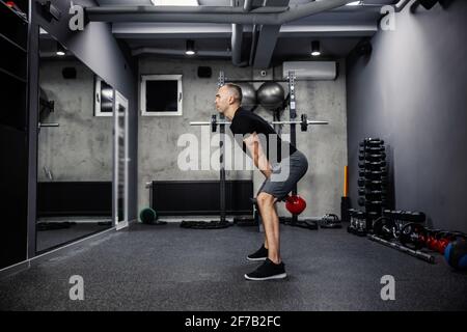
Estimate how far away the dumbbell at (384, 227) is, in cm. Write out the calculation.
Edges: (372, 228), (396, 228)
Actual size: about 24.8 cm
Apparent size = 396 - 372 = 24 px
Focal length: about 370 px
Depth = focal length * actual size / apparent size = 370 * 24.8 / 24 = 382.3 cm
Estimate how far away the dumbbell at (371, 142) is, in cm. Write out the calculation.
Edges: (359, 143), (384, 143)
Actual size: about 27.7 cm
Apparent size = 384 - 359 = 25 px
Depth = focal length * actual size / apparent size = 370 * 27.7 / 25 = 410.0 cm
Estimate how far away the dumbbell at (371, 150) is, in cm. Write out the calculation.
Edges: (358, 151), (385, 149)
Actual size: about 29.4 cm
Apparent size = sqrt((385 - 358)^2 + (151 - 149)^2) = 27 px
Depth = focal length * actual size / apparent size = 370 * 29.4 / 27 = 402.9 cm
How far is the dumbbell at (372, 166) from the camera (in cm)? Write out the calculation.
Edges: (358, 165), (386, 166)
Actual size: about 30.9 cm
Apparent size = sqrt((386 - 358)^2 + (166 - 165)^2) = 28 px
Depth = focal length * actual size / apparent size = 370 * 30.9 / 28 = 408.3 cm
